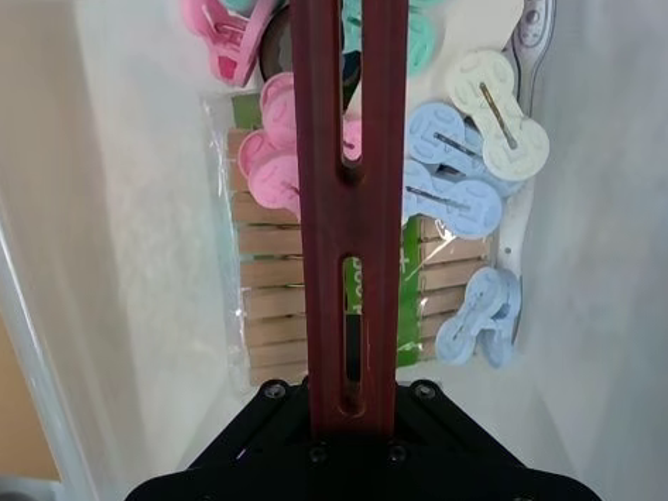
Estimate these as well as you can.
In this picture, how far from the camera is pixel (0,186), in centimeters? 12.5 cm
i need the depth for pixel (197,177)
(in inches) 10.3 in
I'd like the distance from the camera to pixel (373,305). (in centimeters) 11.6 cm
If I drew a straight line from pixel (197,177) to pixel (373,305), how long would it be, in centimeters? 16.9 cm
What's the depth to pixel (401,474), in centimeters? 11.7 cm
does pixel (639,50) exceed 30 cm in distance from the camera No
